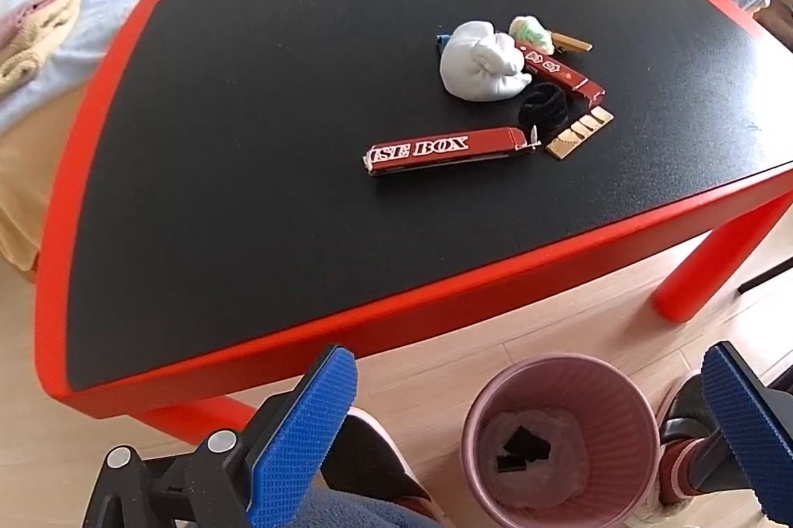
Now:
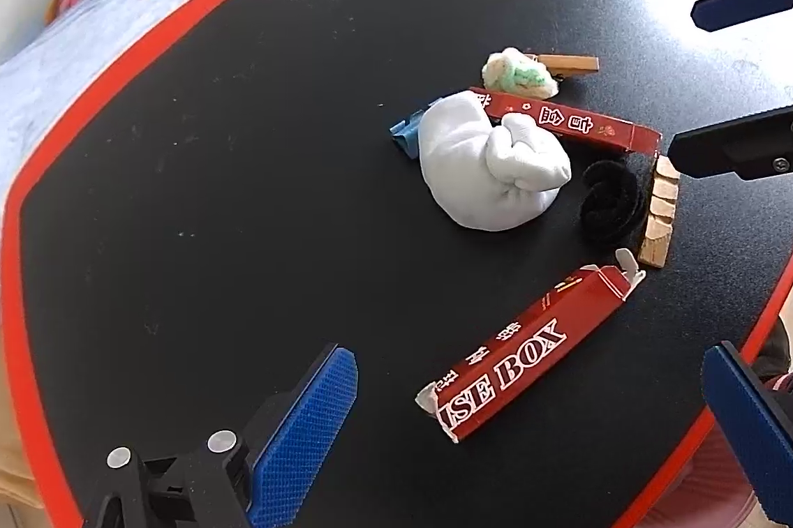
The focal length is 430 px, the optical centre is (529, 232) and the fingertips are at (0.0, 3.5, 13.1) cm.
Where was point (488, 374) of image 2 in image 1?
[411, 144]
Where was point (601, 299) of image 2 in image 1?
[501, 140]
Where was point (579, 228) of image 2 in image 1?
[518, 119]
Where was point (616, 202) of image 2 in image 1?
[543, 102]
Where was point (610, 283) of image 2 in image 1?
[513, 136]
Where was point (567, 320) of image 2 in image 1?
[474, 141]
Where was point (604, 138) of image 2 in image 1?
[562, 79]
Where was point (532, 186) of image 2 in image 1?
[493, 70]
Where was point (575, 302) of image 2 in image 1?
[485, 136]
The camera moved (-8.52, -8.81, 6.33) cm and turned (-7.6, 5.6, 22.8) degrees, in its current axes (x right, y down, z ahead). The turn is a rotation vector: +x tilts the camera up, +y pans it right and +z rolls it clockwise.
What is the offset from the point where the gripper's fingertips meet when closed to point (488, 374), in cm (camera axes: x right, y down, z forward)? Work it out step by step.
In image 1: (411, 144)
Lens distortion: small
Corrected for the turn = (411, 144) rotated by (7.6, -5.6, -22.8) degrees = (323, 145)
Disparity in y = 145 - 374 = -229 px
Pixels from centre = 145 - 232 = -87 px
Depth = (focal length * move down - pixels from centre * move ahead) / disparity = (430 * (-8.81) - (-87) * 6.33) / (-229) = (-3788.3 - (-550.71)) / (-229) = -3237.59 / (-229) = 14.1 cm
Right of the camera ≈ -1.4 cm
Down from the camera ≈ 4.8 cm
From the fingertips = (right, down, depth) - fingertips = (-1.4, 4.8, 14.1) - (0.0, 3.5, 13.1) = (-1.4, 1.3, 1.0) cm
Between the fingers? maybe
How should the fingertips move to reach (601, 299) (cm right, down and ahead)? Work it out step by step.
In image 1: (501, 140)
Lens distortion: small
Corrected for the turn = (501, 140) rotated by (7.6, -5.6, -22.8) degrees = (411, 106)
Disparity in y = 106 - 299 = -193 px
Pixels from centre = 106 - 232 = -126 px
Depth = (focal length * move down - pixels from centre * move ahead) / disparity = (430 * (-8.81) - (-126) * 6.33) / (-193) = (-3788.3 - (-797.58)) / (-193) = -2990.72 / (-193) = 15.5 cm
Right of the camera = (x - centre x) * depth / focal length = (601 - 529) * 15.5 / 430 = 2.6 cm
Down from the camera = (y - centre y) * depth / focal length = (299 - 232) * 15.5 / 430 = 2.4 cm
From the fingertips = (right, down, depth) - fingertips = (2.6, 2.4, 15.5) - (0.0, 3.5, 13.1) = (2.6, -1.1, 2.4) cm
Between the fingers? no
